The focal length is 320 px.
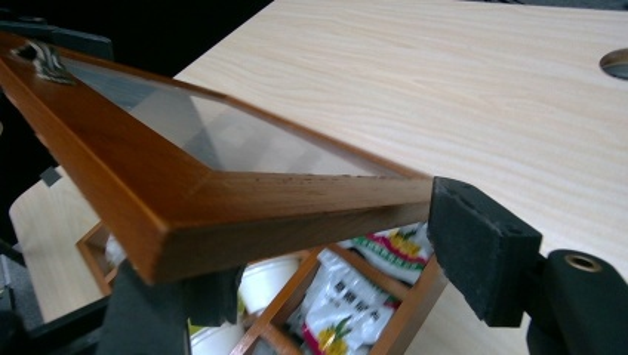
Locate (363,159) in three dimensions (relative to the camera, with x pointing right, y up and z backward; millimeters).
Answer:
(38, 14, -243)

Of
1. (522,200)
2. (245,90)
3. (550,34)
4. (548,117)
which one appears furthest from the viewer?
(245,90)

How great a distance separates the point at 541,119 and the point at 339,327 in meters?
0.251

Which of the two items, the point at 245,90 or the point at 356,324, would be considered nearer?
the point at 356,324

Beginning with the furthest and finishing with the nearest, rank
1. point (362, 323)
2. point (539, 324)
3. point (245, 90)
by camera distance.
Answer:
point (245, 90), point (362, 323), point (539, 324)

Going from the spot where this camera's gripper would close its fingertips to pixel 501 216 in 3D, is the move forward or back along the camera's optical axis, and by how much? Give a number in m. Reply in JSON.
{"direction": "back", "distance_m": 0.038}

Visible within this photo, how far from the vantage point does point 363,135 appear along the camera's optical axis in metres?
0.330

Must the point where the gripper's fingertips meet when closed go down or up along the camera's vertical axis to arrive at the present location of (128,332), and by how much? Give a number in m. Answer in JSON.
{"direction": "down", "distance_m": 0.018}

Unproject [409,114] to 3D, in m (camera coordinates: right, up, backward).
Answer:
(0.098, 0.064, -0.329)

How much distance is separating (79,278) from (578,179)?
45.4 centimetres

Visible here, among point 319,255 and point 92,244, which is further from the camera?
point 92,244

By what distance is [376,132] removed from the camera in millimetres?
326

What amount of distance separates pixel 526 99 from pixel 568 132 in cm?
5.0

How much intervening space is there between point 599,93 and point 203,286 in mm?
358

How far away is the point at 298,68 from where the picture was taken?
1.451 feet

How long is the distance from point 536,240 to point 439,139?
24.7 centimetres

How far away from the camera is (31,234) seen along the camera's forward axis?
0.389 meters

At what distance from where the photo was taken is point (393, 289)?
0.178m

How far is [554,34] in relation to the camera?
340mm

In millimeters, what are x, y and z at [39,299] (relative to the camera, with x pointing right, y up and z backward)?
(-275, -123, -321)

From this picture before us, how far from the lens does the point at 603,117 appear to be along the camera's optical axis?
0.868ft

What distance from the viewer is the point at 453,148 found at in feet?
0.945

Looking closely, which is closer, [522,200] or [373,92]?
[522,200]

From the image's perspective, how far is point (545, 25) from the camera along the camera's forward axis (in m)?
0.353

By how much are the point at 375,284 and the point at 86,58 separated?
0.259m

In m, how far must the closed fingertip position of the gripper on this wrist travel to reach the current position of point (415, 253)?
0.102

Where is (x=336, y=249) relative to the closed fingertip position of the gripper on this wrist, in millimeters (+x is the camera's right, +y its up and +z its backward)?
(6, -38, -88)
